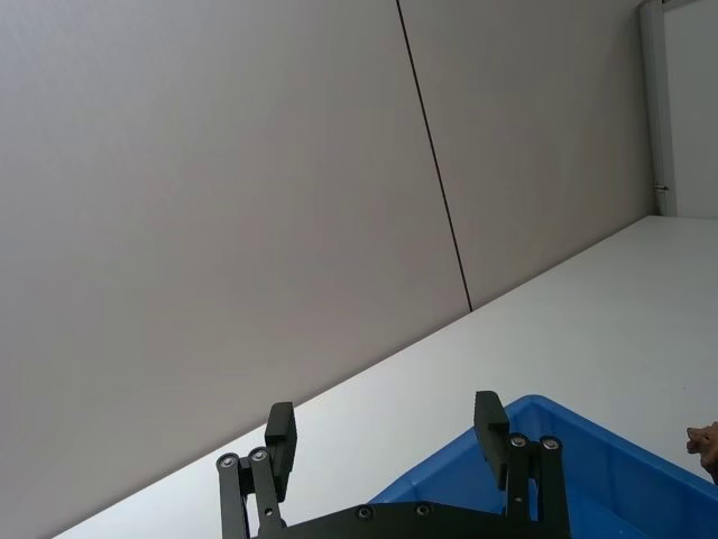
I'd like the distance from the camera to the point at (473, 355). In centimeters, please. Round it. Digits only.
55
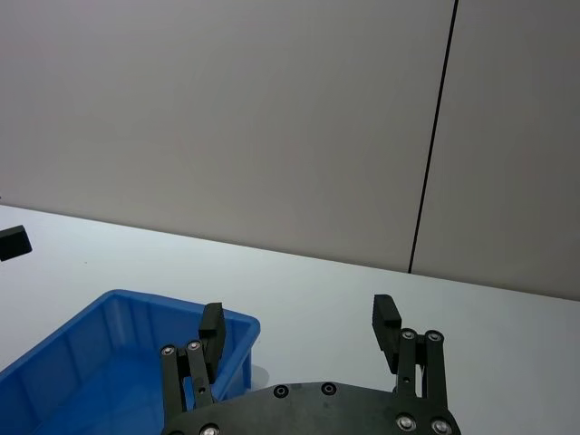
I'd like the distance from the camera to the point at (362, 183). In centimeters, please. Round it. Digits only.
55
